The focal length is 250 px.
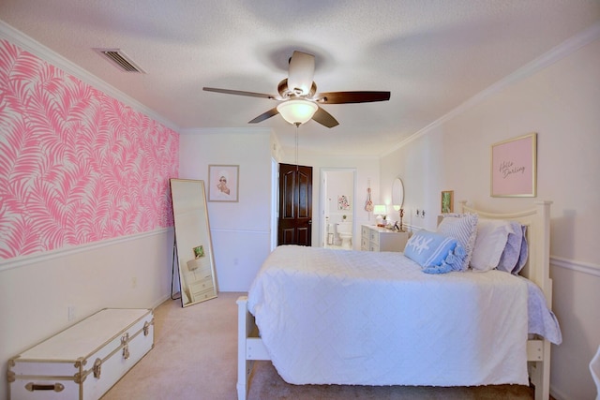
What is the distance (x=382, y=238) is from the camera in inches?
163

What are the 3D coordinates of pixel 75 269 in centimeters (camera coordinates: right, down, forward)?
(-185, 57, 207)

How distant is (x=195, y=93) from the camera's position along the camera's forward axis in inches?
99.5

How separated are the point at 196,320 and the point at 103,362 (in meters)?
1.12

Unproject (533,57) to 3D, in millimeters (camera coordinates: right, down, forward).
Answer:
(1694, -1032, 1821)

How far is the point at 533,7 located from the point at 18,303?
11.7ft

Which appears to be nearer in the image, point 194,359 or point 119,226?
point 194,359

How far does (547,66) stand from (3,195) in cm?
378

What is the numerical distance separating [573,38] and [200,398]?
11.1 ft

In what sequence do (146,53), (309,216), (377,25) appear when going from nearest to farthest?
(377,25), (146,53), (309,216)

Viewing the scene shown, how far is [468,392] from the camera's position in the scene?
5.89ft

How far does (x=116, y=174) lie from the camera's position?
252cm

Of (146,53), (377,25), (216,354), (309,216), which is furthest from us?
(309,216)

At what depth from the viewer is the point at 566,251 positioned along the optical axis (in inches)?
66.8

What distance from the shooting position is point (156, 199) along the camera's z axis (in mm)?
3197

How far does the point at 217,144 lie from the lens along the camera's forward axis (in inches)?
149

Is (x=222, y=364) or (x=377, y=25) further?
(x=222, y=364)

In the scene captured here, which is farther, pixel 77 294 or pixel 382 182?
pixel 382 182

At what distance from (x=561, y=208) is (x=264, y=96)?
2.19 meters

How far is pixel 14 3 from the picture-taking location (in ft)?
4.63

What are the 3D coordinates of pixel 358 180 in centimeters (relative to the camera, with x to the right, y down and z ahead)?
(136, -46, 585)

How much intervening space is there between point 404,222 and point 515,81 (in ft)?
8.79

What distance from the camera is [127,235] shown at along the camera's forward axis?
105 inches
